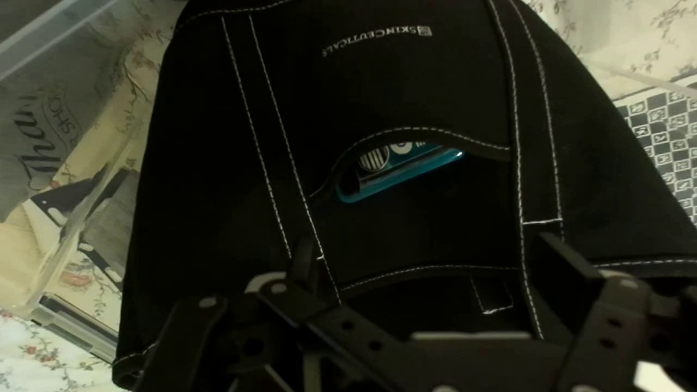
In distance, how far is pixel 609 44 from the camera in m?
0.447

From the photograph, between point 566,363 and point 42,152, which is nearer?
point 566,363

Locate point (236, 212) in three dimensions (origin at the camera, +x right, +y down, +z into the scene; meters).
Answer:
(-0.089, 0.010, 0.307)

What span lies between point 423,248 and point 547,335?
0.106 m

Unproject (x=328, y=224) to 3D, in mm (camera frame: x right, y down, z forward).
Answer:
(-19, 20, 324)

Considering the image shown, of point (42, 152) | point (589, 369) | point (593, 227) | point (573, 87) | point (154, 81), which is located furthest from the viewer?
point (154, 81)

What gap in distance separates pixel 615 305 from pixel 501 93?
239mm

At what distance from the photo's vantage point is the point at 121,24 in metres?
0.382

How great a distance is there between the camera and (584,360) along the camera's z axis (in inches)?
3.05

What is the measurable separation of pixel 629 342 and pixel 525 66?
0.270 m

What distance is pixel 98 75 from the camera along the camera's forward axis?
38.8 cm

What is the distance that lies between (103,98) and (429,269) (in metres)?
0.361

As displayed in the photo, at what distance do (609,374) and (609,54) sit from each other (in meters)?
0.492

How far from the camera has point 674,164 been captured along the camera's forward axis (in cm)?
52.4

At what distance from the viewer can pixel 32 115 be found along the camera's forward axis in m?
0.320

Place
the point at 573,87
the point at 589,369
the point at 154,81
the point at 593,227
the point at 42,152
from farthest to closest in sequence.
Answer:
the point at 154,81
the point at 42,152
the point at 573,87
the point at 593,227
the point at 589,369

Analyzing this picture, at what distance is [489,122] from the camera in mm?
299

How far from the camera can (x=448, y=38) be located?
0.314 m

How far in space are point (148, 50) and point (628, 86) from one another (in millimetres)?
542

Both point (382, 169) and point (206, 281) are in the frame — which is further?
point (382, 169)

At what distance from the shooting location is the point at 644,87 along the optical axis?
18.77 inches

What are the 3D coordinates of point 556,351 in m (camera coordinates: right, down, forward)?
(0.047, 0.035, 0.091)

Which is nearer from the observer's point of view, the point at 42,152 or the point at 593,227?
the point at 593,227
